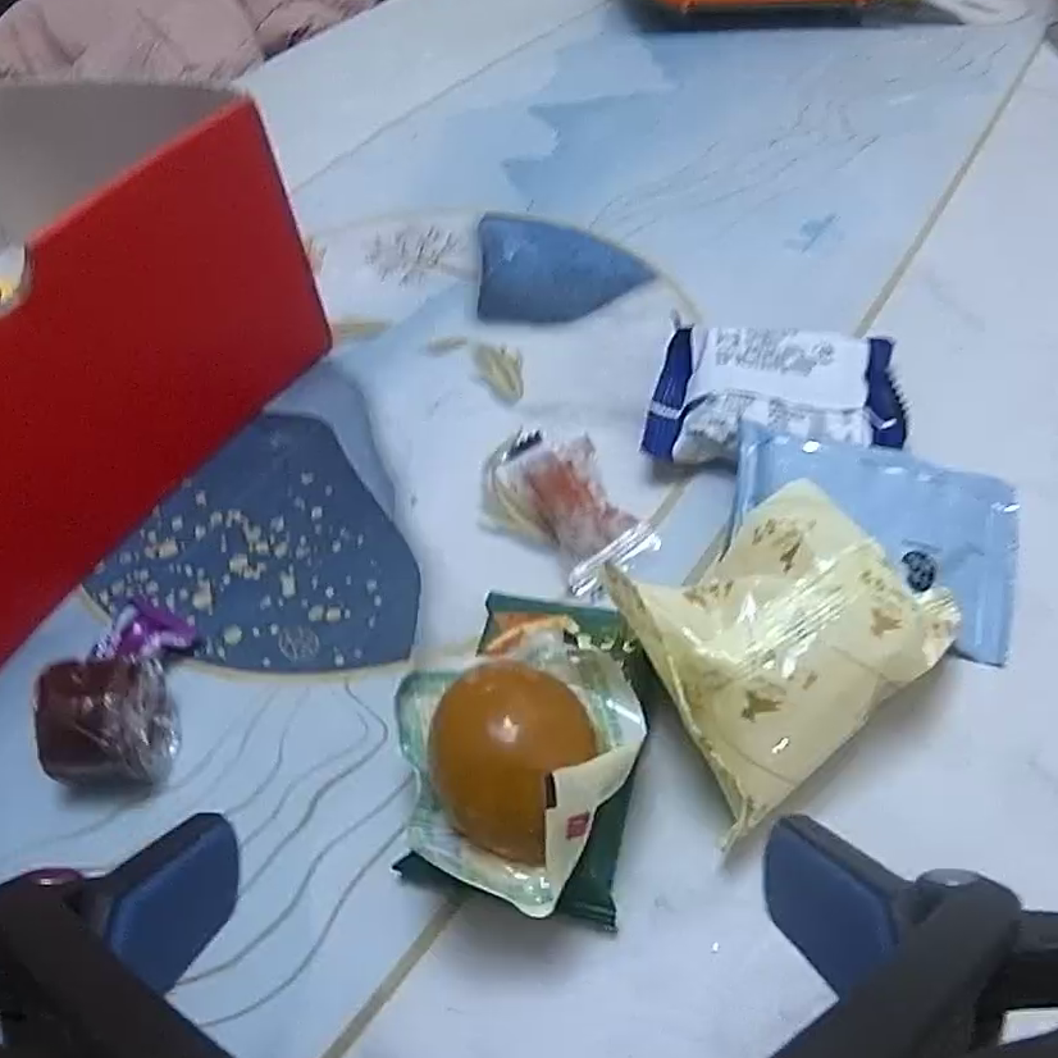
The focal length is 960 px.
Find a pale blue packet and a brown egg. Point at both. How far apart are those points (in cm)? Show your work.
Pale blue packet: at (948, 527), depth ≈ 24.7 cm
Brown egg: at (507, 724), depth ≈ 20.0 cm
Gap across the image ≈ 13.2 cm
Depth gap = 24.7 − 20.0 = 4.7 cm
Straight-line distance = √(gap across the image² + depth gap²) = √(13.2² + 4.7²) = 14.0 cm
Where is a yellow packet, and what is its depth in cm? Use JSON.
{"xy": [798, 630], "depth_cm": 20.4}
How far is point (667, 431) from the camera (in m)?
0.29
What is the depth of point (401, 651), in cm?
26.6
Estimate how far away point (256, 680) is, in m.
0.27
